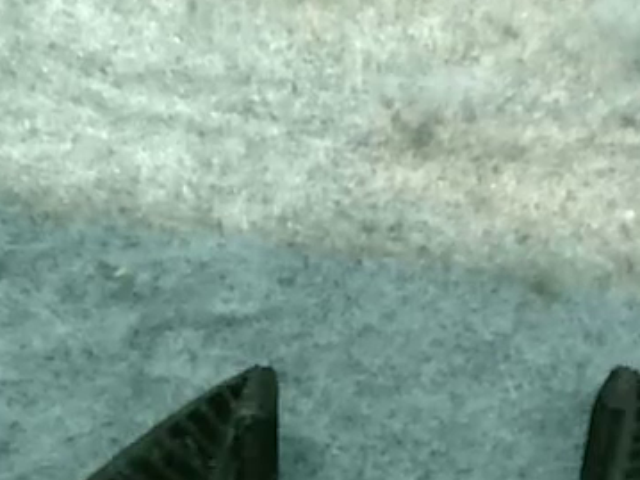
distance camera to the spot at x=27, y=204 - 144 mm
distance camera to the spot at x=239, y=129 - 141 mm
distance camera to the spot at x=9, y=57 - 149 mm
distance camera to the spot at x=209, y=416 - 110 mm
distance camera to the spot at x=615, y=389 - 112 mm
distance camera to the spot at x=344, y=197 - 137 mm
